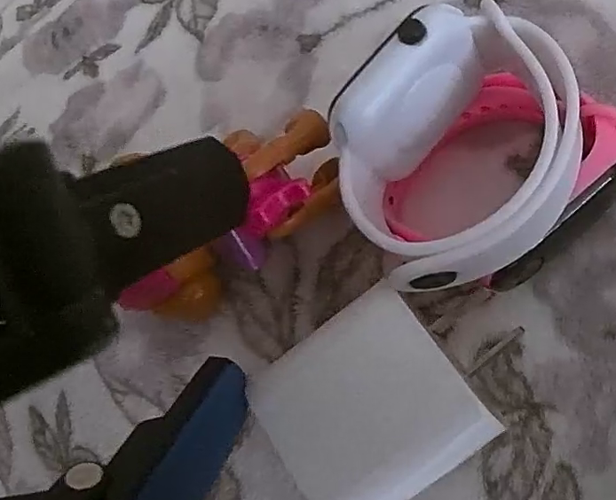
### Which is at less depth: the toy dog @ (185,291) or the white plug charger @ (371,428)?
The white plug charger.

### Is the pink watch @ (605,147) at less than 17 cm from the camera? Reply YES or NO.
YES.

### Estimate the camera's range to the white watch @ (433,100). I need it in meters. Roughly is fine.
Approx. 0.11 m.

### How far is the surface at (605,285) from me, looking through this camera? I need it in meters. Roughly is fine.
Approx. 0.11 m.

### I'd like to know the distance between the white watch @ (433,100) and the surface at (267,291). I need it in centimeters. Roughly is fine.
Approx. 7 cm.

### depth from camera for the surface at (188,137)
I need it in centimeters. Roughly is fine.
Approx. 19 cm.

